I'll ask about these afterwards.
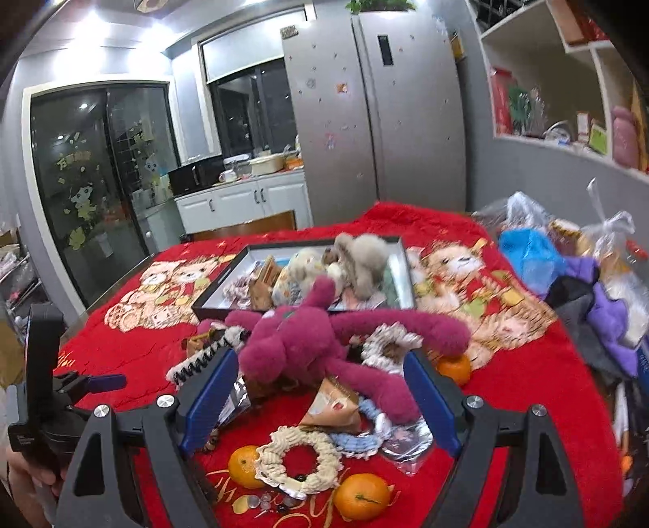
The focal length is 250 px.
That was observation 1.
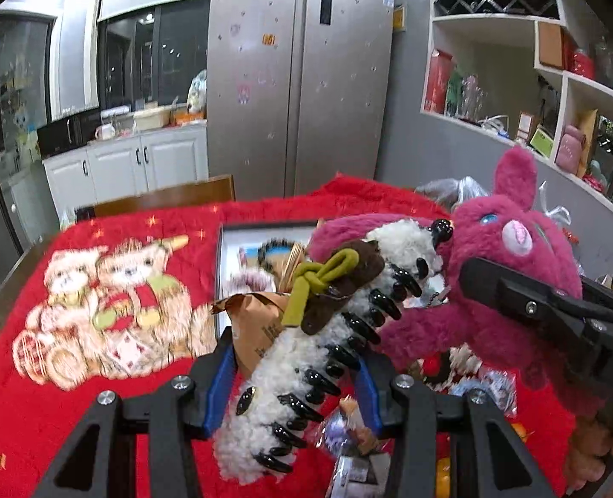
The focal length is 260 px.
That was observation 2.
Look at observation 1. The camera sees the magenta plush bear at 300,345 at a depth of 0.211m.
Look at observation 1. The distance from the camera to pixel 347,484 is 0.131m.
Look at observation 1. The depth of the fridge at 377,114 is 1.020m.
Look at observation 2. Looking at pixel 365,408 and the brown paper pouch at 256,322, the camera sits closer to pixel 365,408.
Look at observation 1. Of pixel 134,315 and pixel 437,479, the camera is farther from pixel 134,315.
